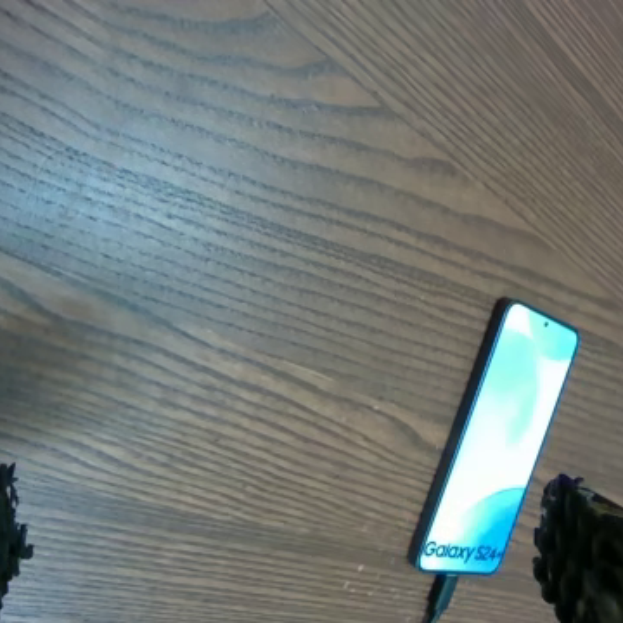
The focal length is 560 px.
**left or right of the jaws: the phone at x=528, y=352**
right

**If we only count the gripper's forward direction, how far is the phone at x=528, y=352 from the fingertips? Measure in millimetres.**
203 mm

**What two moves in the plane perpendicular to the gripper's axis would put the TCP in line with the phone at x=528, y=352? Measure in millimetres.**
right by 137 mm; down by 86 mm

